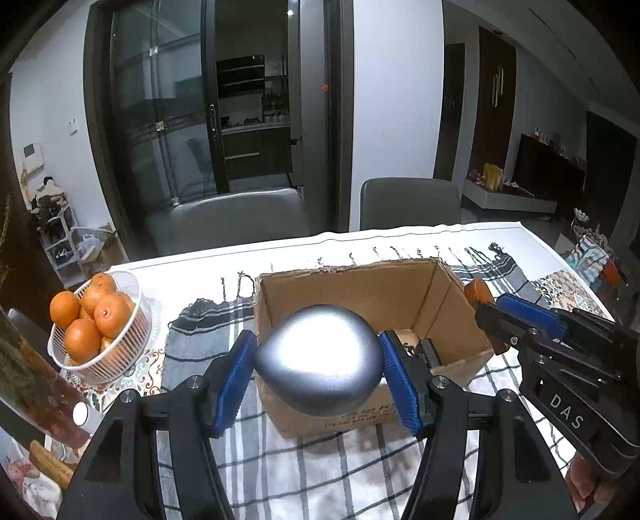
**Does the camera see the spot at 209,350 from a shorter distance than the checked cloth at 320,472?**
Nope.

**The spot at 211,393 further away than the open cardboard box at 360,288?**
Nope.

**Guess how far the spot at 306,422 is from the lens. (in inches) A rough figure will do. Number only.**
8

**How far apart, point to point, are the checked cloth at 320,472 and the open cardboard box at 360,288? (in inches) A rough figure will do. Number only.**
9

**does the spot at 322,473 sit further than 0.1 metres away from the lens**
Yep.

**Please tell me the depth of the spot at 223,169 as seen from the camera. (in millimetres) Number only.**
1266

